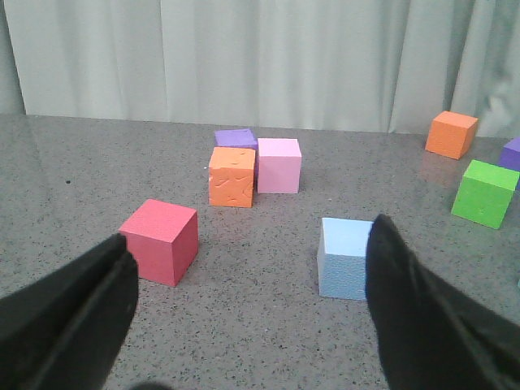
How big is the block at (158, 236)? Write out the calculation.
Physical size ≈ 8.3 cm
Edges: (149, 279), (167, 203)
Size in the image = √((167 − 149)² + (279 − 203)²) = 78 px
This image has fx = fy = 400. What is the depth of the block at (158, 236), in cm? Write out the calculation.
Depth = focal length × physical size ÷ size in the image = 400 × 8.3 ÷ 78 = 42.6 cm
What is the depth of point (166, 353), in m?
0.355
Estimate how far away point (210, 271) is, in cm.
44.4
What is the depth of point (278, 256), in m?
0.469
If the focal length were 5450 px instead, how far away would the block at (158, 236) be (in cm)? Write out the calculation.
Depth = focal length × physical size ÷ size in the image = 5450 × 8.3 ÷ 78 = 579.9 cm
